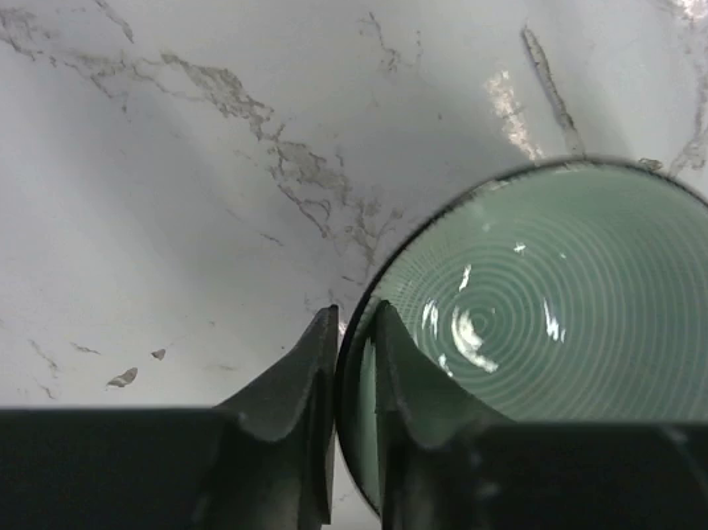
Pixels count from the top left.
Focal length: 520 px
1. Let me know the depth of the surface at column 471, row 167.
The z-distance from the camera to the surface at column 471, row 167 is 168 millimetres.
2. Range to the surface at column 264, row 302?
Measured from the camera, the surface at column 264, row 302 is 176 millimetres away.
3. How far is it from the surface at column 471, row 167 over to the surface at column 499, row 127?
The surface at column 471, row 167 and the surface at column 499, row 127 sit about 15 millimetres from each other.
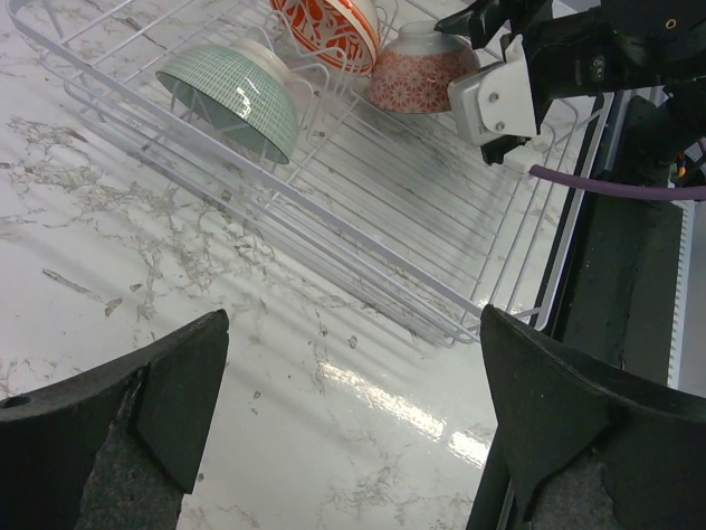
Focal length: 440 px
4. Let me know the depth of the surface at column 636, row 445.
The z-distance from the camera to the surface at column 636, row 445 is 65 millimetres.
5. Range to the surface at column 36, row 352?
Measured from the camera, the surface at column 36, row 352 is 298 millimetres away.
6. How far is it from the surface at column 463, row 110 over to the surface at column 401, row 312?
The surface at column 463, row 110 and the surface at column 401, row 312 sit about 176 millimetres from each other.
